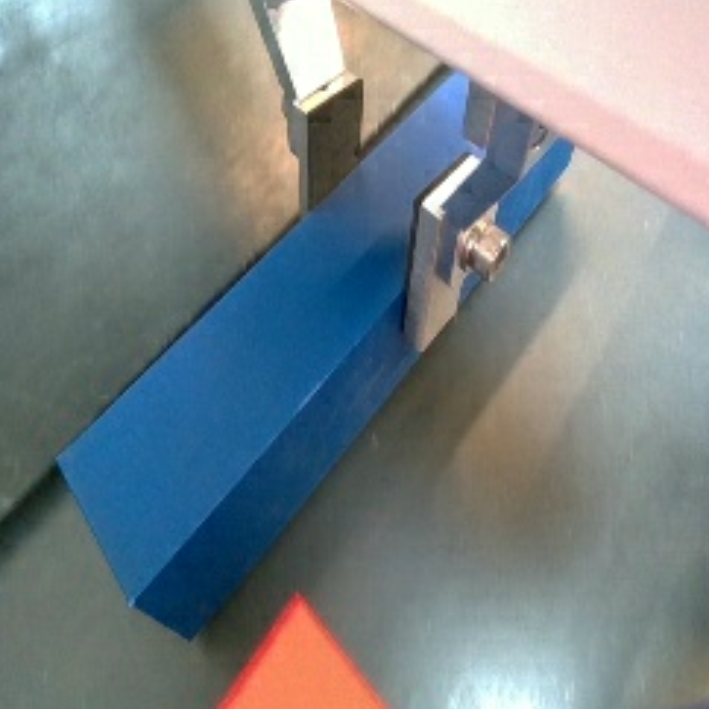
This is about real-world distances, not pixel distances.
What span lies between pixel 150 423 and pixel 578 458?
0.436ft

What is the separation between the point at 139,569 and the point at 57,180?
104 millimetres

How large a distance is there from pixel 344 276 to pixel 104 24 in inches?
4.35

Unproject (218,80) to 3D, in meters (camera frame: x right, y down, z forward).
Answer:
(-0.054, -0.081, 0.180)

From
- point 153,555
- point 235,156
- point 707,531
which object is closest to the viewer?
point 153,555

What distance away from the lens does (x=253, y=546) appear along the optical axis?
14.6 cm

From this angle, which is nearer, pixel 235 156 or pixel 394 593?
pixel 394 593

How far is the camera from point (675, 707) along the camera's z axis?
4.63 inches

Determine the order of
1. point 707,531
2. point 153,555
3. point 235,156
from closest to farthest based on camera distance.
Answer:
point 153,555 → point 707,531 → point 235,156

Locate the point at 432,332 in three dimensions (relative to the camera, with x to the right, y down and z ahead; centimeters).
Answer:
(2.5, -0.5, 15.1)

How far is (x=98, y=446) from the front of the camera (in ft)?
0.42

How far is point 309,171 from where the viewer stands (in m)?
0.16

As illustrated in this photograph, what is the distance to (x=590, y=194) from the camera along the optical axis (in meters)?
0.20

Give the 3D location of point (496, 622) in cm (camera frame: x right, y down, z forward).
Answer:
(4.0, 5.7, 12.8)

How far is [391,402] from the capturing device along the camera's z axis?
16.2 centimetres

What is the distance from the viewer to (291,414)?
0.428 feet

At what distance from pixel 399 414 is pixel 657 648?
87mm

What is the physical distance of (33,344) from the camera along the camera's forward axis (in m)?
0.15

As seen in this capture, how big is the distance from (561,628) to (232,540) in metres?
0.10

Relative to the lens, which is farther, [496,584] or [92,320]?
[92,320]

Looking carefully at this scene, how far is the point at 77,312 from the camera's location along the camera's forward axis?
153mm

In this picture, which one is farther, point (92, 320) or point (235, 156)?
point (235, 156)

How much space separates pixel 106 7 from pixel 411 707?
0.650 ft
